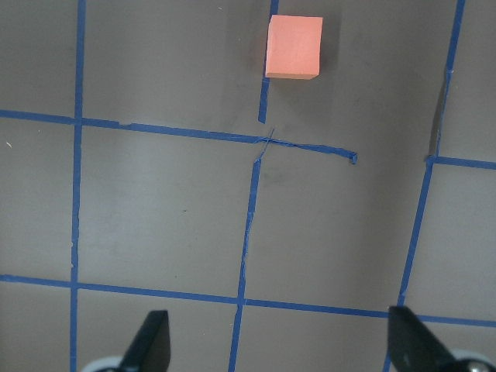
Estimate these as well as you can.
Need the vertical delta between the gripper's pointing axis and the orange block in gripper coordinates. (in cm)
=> Up: 19.7 cm.
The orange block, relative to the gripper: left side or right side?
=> Right.
